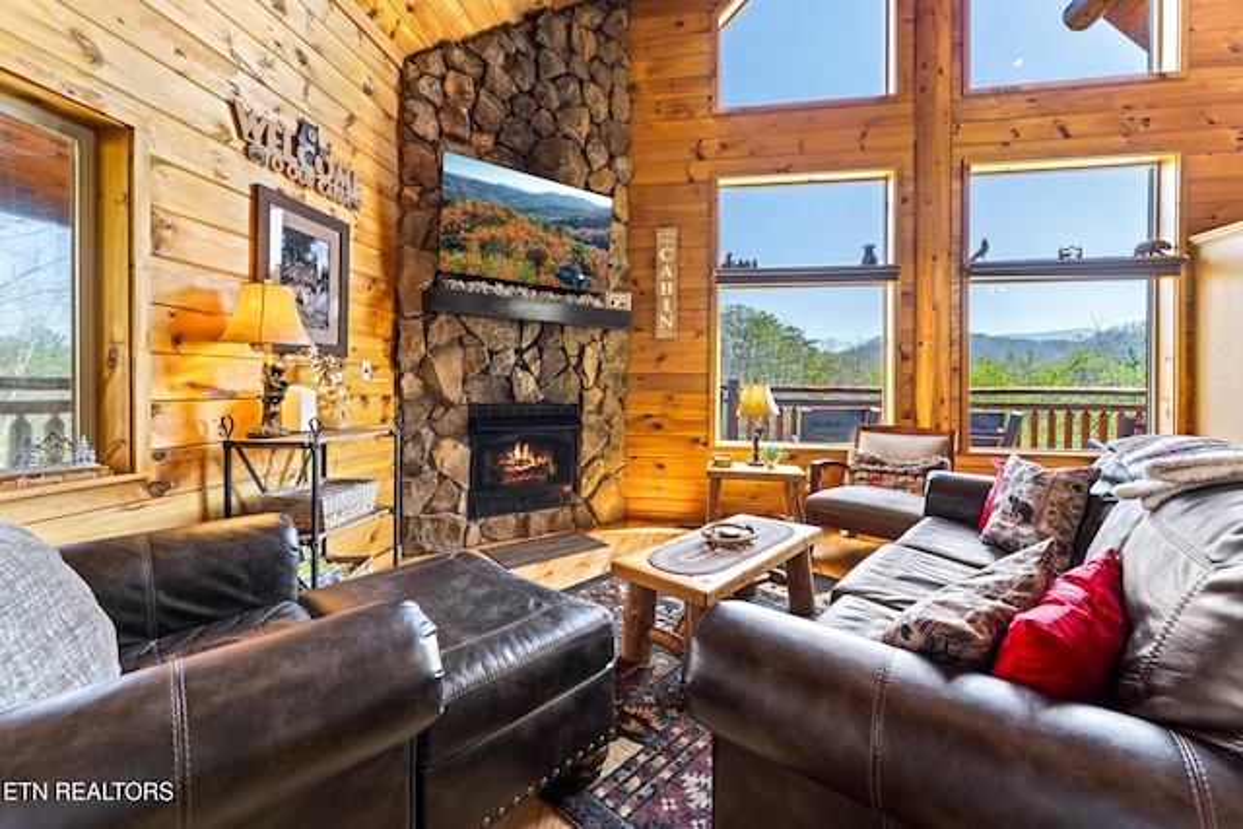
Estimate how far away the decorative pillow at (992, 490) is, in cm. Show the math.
Endpoints: (998, 457), (983, 529)
True size ~ 33.5 cm
Size in the image = sqrt((998 - 983)**2 + (529 - 457)**2) = 74 px
Focal length ~ 530 px
Depth = focal length * true size / size in the image = 530 * 33.5 / 74 = 239.9 cm
